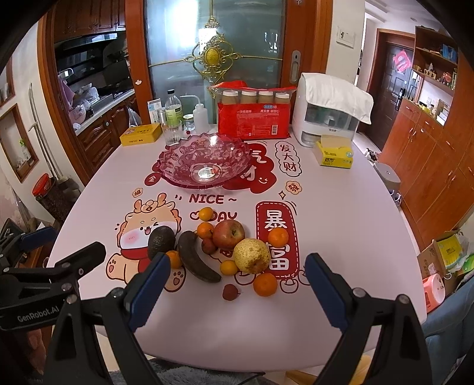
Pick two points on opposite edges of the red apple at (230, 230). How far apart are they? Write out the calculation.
Actual span ≈ 6.7 cm
Endpoints: (215, 245), (239, 222)
Span in pixels = √((239 - 215)² + (245 - 222)²) = 33 px
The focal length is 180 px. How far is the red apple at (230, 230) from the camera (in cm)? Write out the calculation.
Depth = focal length · actual span / span in pixels = 180 · 6.7 / 33 = 36.5 cm
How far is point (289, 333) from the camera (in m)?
0.264
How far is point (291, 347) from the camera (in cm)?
24.4
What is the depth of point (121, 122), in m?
1.477
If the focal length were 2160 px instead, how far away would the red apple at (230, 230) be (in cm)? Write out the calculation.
Depth = focal length · actual span / span in pixels = 2160 · 6.7 / 33 = 438.5 cm
